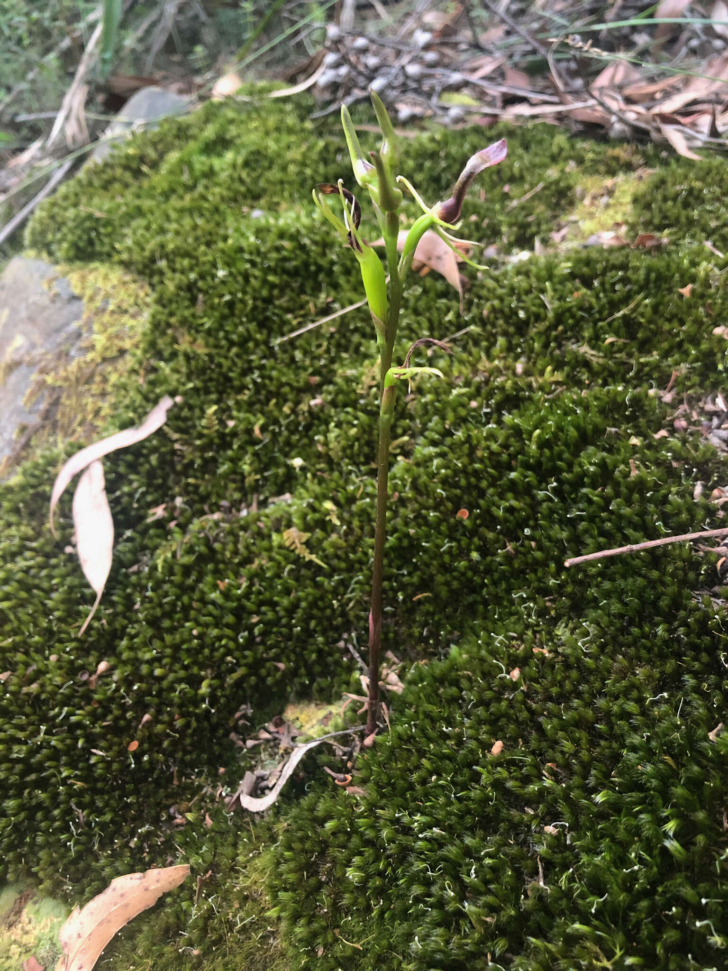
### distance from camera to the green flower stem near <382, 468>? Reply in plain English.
The estimated depth of the green flower stem near <382, 468> from the camera is 21.1 centimeters.

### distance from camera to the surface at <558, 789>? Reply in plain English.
The estimated depth of the surface at <558, 789> from the camera is 21.9 centimeters.

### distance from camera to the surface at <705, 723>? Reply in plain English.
The estimated depth of the surface at <705, 723> from the camera is 21.5 centimeters.

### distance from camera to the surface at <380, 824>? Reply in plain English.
The estimated depth of the surface at <380, 824> from the camera is 23.6 centimeters.

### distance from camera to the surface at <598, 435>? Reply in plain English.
The estimated depth of the surface at <598, 435> from the camera is 28.3 centimeters.

